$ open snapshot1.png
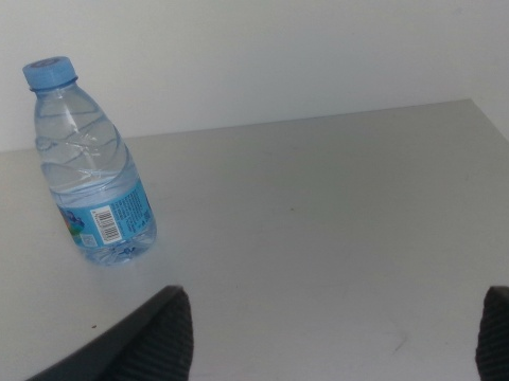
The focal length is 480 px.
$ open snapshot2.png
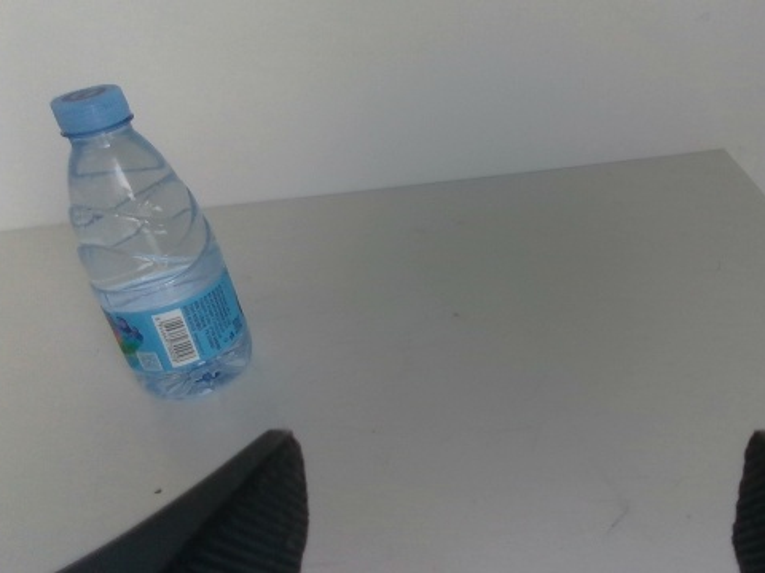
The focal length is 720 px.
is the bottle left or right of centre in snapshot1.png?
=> Left
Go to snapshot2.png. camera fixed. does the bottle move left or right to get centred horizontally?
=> Right
